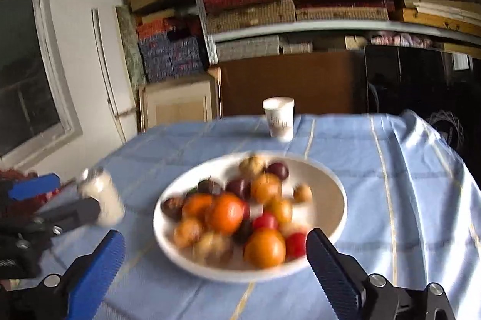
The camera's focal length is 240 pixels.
Planning a pinch grasp: is the white paper cup narrower than the 200 mm finger gap? Yes or no? -> Yes
Estimate depth: the white bowl. (in millimetres) -> 297 mm
What's the straight distance from the white paper cup located at (279,117) over to the white bowl located at (327,196)? (in millimetres) -> 255 mm
